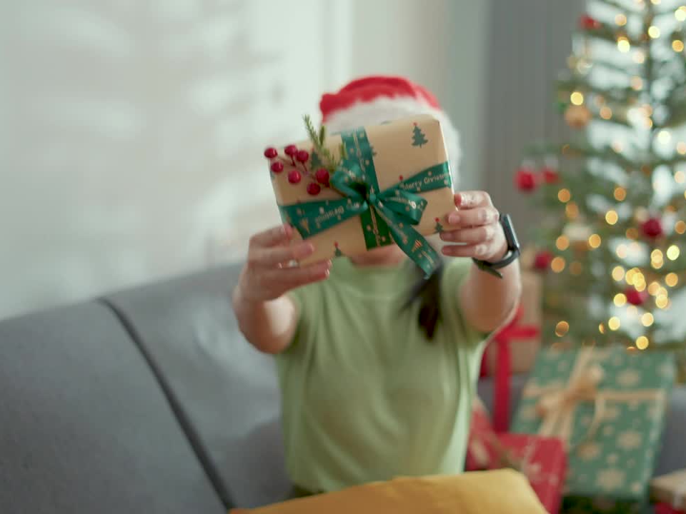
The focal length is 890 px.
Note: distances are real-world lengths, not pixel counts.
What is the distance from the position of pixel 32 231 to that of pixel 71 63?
1.03 ft

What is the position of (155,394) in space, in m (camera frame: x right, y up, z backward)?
(-0.30, -0.22, -1.42)

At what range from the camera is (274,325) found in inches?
52.2

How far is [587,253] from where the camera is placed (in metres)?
2.76

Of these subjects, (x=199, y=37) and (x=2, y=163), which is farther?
(x=199, y=37)

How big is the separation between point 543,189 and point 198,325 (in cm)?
156

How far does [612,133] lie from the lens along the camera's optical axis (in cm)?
345

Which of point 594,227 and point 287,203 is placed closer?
point 287,203

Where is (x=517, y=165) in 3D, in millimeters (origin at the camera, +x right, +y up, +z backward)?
(732, 386, -3705)

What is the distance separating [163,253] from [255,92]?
0.55 metres

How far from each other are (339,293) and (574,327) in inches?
59.4

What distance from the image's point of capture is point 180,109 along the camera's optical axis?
1923 mm

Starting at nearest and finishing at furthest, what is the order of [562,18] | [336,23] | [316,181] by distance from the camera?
[316,181] → [336,23] → [562,18]

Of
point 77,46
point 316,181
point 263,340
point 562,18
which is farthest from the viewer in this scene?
point 562,18

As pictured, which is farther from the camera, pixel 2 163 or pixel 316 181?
pixel 2 163

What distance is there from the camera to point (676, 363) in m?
2.67

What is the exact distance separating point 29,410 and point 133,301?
0.41 metres

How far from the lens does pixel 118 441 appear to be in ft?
4.16

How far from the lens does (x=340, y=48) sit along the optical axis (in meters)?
2.69

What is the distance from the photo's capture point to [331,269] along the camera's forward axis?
148cm

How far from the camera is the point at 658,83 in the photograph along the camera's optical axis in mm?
2872

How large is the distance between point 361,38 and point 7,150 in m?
1.59

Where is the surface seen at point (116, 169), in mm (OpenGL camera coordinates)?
(-435, 168, -1728)
